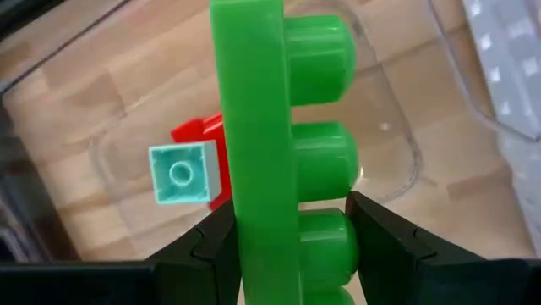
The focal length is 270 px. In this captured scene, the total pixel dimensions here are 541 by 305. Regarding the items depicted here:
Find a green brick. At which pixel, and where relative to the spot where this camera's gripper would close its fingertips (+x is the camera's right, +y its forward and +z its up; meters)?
[278,143], offset (-0.009, -0.035, 0.022)

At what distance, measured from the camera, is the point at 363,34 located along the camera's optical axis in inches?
6.97

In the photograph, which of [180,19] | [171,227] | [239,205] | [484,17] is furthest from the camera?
[171,227]

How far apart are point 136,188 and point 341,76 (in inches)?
7.76

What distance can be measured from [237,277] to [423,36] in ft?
0.583

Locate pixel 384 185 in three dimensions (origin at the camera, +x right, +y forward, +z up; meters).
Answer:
(0.077, 0.189, -0.021)

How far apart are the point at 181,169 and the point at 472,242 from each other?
7.79 inches

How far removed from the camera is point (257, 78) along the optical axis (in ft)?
0.234

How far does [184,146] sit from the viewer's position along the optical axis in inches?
5.84

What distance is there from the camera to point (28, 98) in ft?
0.733

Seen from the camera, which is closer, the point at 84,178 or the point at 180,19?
the point at 180,19

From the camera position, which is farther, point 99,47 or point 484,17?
point 99,47

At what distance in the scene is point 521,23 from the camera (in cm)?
13.0

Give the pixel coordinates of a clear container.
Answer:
[398,143]

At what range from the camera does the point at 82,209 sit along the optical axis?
232 mm

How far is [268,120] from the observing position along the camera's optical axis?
0.242 ft

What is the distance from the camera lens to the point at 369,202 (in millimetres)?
94

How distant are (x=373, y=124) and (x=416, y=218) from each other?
0.072 m

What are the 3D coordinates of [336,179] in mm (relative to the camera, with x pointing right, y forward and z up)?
(20, 86, -7)
